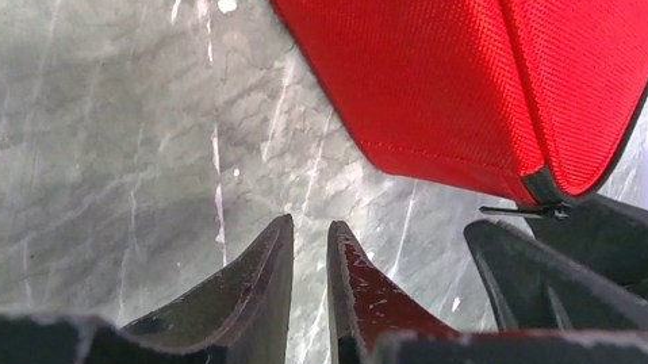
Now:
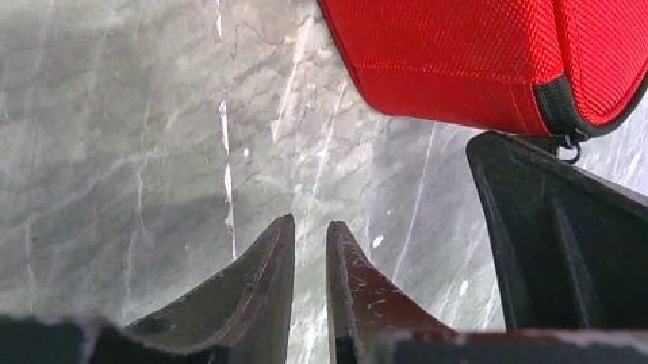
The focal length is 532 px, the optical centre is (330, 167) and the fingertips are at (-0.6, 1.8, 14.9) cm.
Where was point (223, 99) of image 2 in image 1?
[214, 122]
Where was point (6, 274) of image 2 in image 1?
[4, 289]
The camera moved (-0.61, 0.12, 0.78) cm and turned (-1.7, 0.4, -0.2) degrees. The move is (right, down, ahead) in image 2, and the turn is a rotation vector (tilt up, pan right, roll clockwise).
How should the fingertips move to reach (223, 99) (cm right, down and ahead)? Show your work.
Match in image 1: (214, 122)
Lens distortion: small
With the camera's turn undone = (214, 122) rotated by (1.7, -0.4, 0.2) degrees = (210, 106)
Disparity in x = 210 - 223 = -13 px
Pixels from centre = 210 - 330 = -120 px
Depth = (focal length · move right - pixels from centre · move ahead) / disparity = (532 · (-0.61) - (-120) · 0.78) / (-13) = (-324.52 - (-93.6)) / (-13) = -230.92 / (-13) = 17.8 cm
Right of the camera = (x - centre x) · depth / focal length = (223 - 330) · 17.8 / 532 = -3.6 cm
Down from the camera = (y - centre y) · depth / focal length = (99 - 167) · 17.8 / 532 = -2.3 cm
Offset = (right, down, depth) - fingertips = (-3.6, -2.3, 17.8) - (-0.6, 1.8, 14.9) = (-3.0, -4.1, 2.9) cm
Between the fingers? no
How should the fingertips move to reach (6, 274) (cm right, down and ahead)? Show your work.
Match in image 1: (4, 289)
Lens distortion: small
With the camera's turn undone = (4, 289) rotated by (1.7, -0.4, 0.2) degrees = (1, 272)
Disparity in x = 1 - 6 = -5 px, too small to triangulate
Depth ≈ 14.1 cm
Right of the camera = (x - centre x) · depth / focal length = (6 - 330) · 14.1 / 532 = -8.6 cm
Down from the camera = (y - centre y) · depth / focal length = (274 - 167) · 14.1 / 532 = 2.8 cm
Offset = (right, down, depth) - fingertips = (-8.6, 2.8, 14.1) - (-0.6, 1.8, 14.9) = (-8.0, 1.0, -0.8) cm
Between the fingers? no
